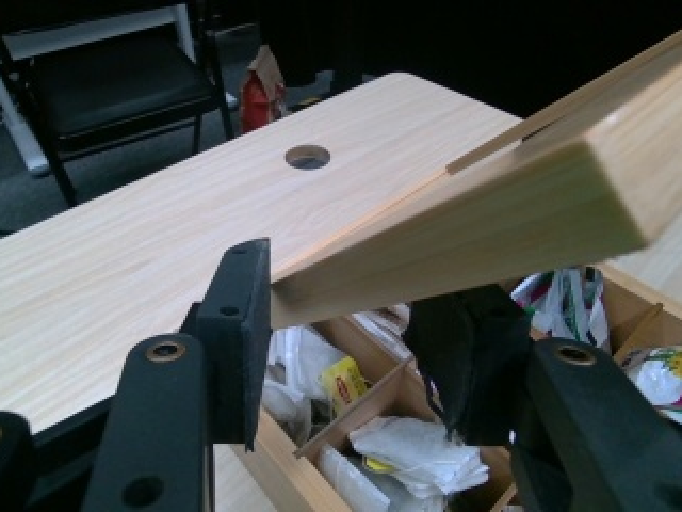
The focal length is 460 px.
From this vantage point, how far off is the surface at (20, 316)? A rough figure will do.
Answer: approx. 0.33 m
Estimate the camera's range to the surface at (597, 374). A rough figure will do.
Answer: approx. 0.07 m
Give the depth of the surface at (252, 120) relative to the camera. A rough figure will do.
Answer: approx. 1.63 m
